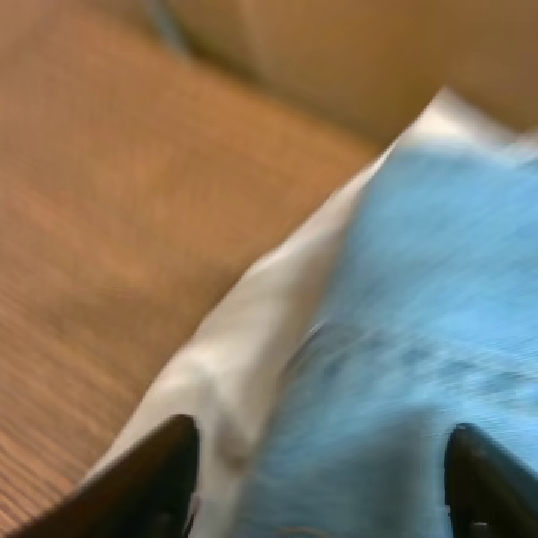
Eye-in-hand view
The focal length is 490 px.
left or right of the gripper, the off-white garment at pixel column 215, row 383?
left
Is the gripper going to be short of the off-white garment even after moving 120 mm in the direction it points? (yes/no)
no
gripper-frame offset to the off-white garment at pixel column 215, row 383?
35 mm left; 29 mm down; 54 mm forward
